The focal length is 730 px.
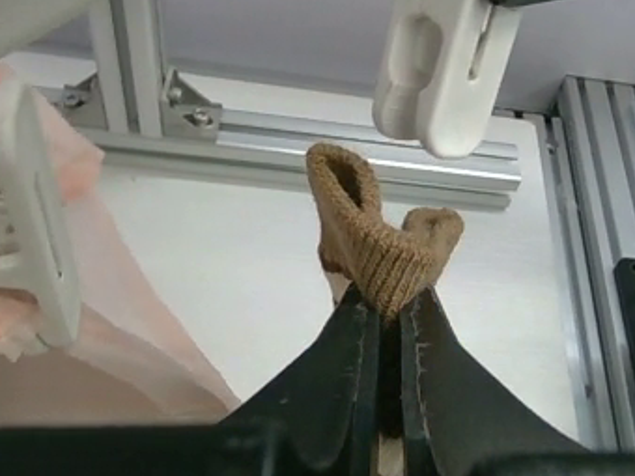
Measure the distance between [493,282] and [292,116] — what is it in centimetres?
20.5

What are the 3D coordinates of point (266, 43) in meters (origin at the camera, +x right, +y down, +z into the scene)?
(-0.046, -0.178, 0.670)

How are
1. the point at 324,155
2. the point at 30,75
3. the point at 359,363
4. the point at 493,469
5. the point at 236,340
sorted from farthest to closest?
the point at 30,75 > the point at 236,340 > the point at 324,155 > the point at 359,363 > the point at 493,469

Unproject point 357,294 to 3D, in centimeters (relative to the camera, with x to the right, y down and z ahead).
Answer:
(0.7, 1.0, 13.4)

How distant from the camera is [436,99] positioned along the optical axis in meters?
0.12

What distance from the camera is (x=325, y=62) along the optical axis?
2.246 feet

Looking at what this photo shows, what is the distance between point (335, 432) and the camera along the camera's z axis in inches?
2.99

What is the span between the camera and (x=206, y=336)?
510mm

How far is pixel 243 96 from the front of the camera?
2.024 ft

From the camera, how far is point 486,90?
12.0 cm

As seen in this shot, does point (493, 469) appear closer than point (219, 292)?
Yes

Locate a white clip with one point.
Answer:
(441, 2)

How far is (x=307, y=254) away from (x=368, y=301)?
0.42 meters

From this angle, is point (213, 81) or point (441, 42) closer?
point (441, 42)

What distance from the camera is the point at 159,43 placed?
1.615ft

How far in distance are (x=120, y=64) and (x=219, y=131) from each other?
0.10 metres

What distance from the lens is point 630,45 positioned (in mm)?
659
